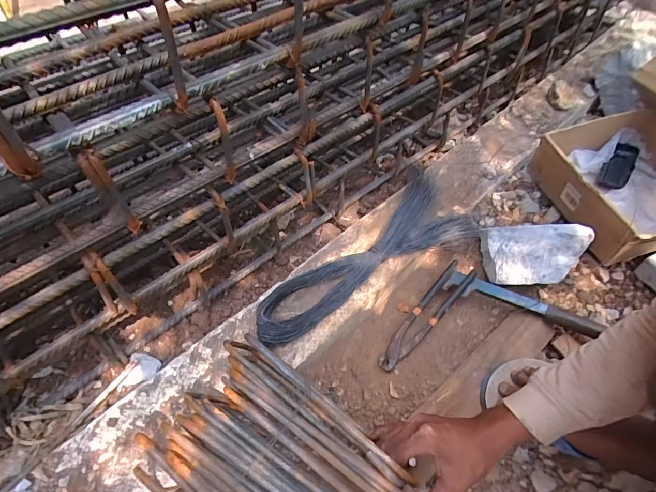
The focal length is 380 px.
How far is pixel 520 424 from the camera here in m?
0.416

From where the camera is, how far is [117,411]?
48.7 cm

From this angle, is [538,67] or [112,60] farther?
[538,67]

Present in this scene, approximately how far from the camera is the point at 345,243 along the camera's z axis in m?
0.647

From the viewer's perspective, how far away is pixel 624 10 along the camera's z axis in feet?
4.332

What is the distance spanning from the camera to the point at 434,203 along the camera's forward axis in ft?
2.322

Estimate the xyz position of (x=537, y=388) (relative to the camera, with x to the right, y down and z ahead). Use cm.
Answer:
(24.0, 16.3, 43.3)

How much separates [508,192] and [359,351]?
45.2cm

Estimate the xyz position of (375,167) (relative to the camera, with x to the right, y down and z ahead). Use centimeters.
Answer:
(9.9, -16.3, 78.1)

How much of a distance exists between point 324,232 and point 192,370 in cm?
32.4

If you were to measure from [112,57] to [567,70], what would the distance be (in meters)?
1.135

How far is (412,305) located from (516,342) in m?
0.175

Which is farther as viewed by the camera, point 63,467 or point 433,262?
point 433,262

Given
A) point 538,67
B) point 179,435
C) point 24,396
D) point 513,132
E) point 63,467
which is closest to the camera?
point 179,435

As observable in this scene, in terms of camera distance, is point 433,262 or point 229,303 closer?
point 229,303

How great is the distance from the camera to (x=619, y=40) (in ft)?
3.940

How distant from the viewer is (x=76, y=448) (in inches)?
18.30

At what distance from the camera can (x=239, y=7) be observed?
44.1cm

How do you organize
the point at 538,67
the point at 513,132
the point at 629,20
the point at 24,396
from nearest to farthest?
the point at 24,396 < the point at 513,132 < the point at 538,67 < the point at 629,20

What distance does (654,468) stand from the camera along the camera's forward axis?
430 millimetres

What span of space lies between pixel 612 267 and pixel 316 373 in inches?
22.52

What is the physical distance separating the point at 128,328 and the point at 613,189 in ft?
3.055

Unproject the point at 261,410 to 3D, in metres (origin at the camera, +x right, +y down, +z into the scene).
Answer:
(-0.069, 0.172, 0.395)
